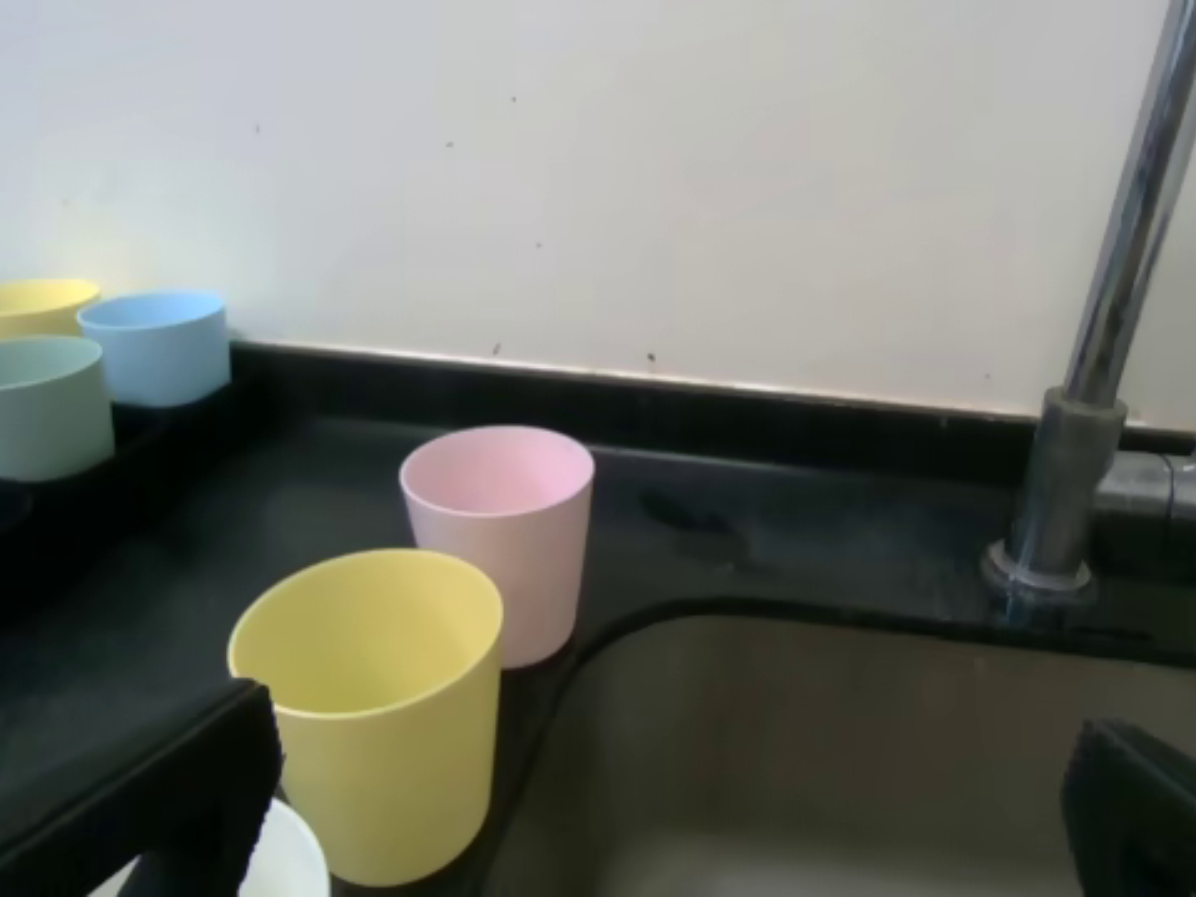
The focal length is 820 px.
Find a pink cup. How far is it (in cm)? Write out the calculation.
Position in the image: (494, 482)
Edge pixels: (415, 535), (583, 554)
Size in the image = √((583 - 415)² + (554 - 535)²) = 169 px
Actual size ≈ 6.7 cm
Depth = focal length × actual size / size in the image = 820 × 6.7 / 169 = 32.5 cm
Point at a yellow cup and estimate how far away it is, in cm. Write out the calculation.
Position in the image: (367, 636)
Edge pixels: (333, 561), (462, 848)
Size in the image = √((462 - 333)² + (848 - 561)²) = 315 px
Actual size ≈ 9.9 cm
Depth = focal length × actual size / size in the image = 820 × 9.9 / 315 = 25.8 cm
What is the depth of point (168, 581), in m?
0.39
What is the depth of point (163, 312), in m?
0.51
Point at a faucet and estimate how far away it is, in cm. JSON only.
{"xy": [1087, 477], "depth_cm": 38.4}
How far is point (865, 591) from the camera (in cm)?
40.2
